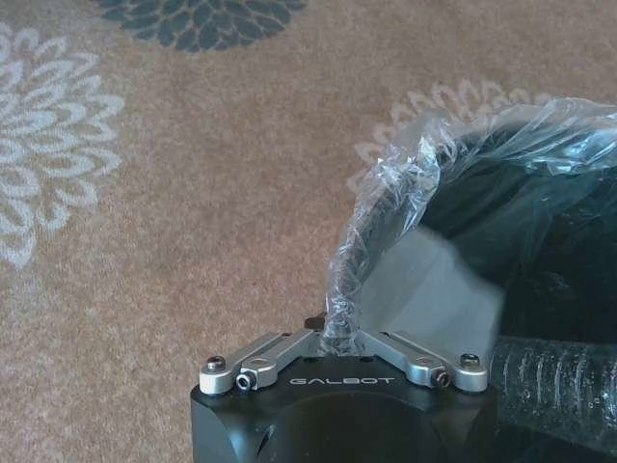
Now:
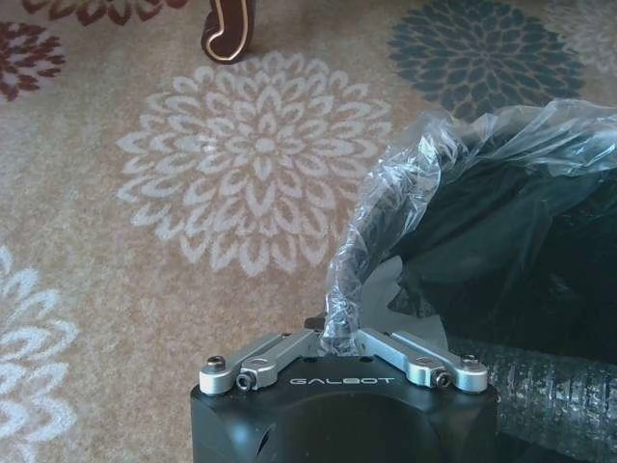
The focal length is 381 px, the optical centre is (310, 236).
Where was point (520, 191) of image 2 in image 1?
moved
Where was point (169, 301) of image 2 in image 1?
out of view
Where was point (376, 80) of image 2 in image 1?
[76, 30]
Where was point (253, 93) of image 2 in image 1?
out of view
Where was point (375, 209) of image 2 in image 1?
moved
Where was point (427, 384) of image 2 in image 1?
moved
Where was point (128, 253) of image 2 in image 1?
out of view
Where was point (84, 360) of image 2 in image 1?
out of view
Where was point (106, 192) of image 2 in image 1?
out of view
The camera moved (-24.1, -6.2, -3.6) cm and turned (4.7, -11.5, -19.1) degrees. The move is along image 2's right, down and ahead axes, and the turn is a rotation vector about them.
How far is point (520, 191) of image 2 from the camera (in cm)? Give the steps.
Same point in image 1: it moved, so can't triangulate
Depth ≈ 20.4 cm
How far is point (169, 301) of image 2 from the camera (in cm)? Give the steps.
Same point in image 1: out of view, so can't triangulate
Depth ≈ 48.2 cm
